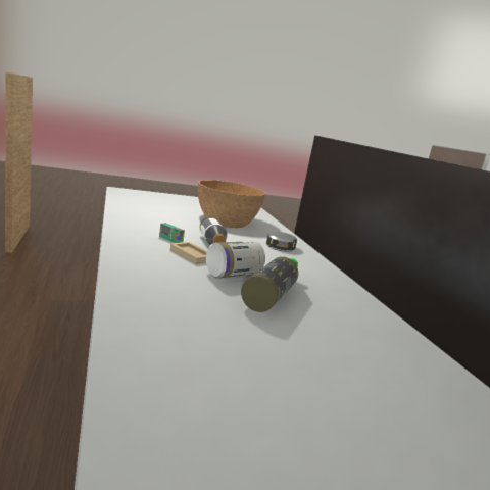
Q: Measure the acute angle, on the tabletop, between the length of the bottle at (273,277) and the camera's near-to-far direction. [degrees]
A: 20°.
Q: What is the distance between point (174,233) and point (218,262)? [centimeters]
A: 23.9 cm.
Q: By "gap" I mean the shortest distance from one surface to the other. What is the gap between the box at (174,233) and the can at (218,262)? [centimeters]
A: 16.7 cm.
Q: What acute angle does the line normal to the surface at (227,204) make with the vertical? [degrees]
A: 79°.
